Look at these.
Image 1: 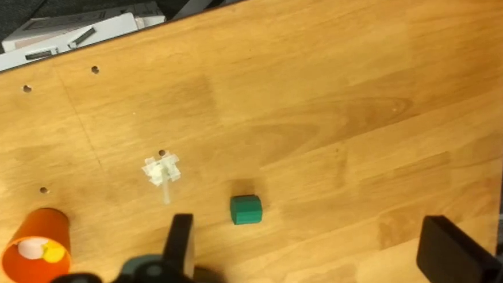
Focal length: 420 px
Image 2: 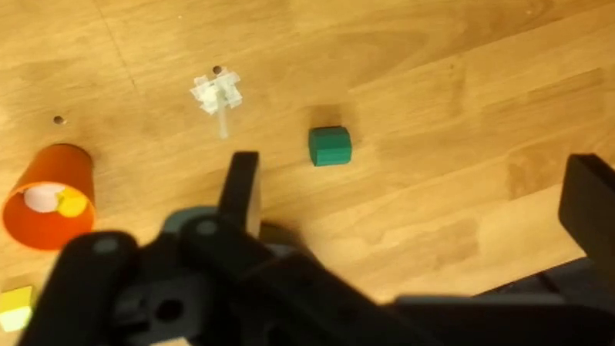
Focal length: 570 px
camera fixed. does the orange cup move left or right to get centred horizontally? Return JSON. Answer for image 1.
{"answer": "right"}
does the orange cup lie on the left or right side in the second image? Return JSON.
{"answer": "left"}
